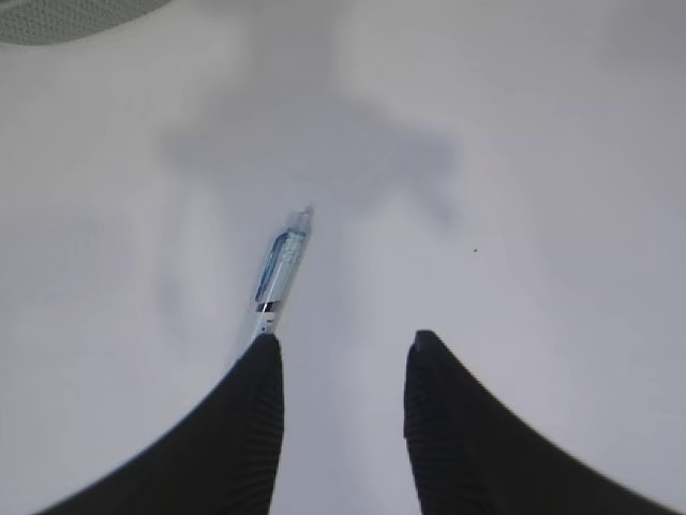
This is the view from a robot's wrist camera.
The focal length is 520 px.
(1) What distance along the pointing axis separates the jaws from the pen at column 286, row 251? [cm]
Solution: Looks like 17.3cm.
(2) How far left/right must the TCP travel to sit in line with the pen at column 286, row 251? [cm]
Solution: Approximately 2.8cm to the left.
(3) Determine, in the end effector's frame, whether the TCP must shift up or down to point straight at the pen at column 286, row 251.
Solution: The gripper should go down.
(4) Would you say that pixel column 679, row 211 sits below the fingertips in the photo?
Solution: No.
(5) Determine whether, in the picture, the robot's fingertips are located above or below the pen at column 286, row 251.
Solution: The robot's fingertips appear below the pen at column 286, row 251 in the picture.
